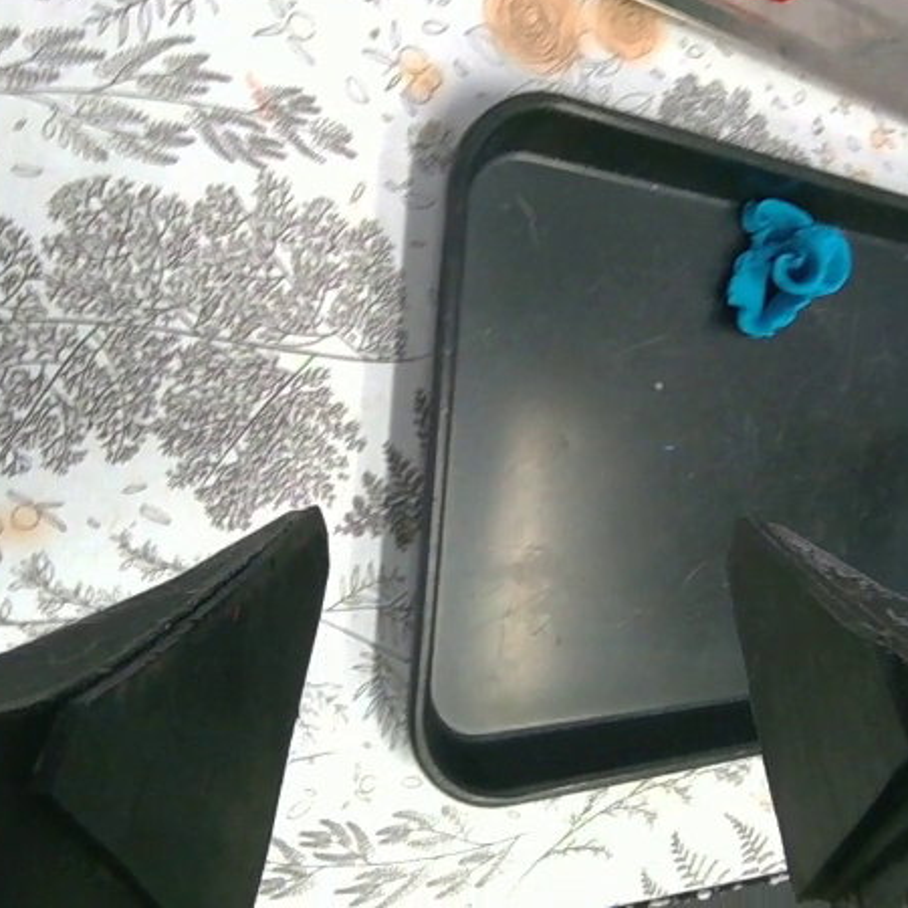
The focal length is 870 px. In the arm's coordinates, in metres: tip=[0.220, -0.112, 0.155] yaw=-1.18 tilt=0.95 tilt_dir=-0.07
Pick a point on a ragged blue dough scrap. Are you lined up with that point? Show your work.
Ragged blue dough scrap: pixel (796, 263)
Spot straight below the gripper: (290, 468)
Offset right in the image ≈ 0.200 m
Offset up in the image ≈ 0.076 m
Image right, in the arm's axes = (cos(yaw), sin(yaw)) = (cos(-1.18), sin(-1.18)) = (0.381, -0.925)
Image up, in the arm's axes = (-sin(yaw), cos(yaw)) = (0.925, 0.381)
Move = offset right × image right + offset up × image up = 0.200 × (0.381, -0.925) + 0.076 × (0.925, 0.381) = (0.147, -0.156) m
Target = tip + move = (0.220, -0.112) + (0.147, -0.156) = (0.367, -0.268) m
Length of the move = √(0.147² + (-0.156)²) = 0.214 m
Lined up (within 0.02 m)? 0.214 ≥ 0.02, so no
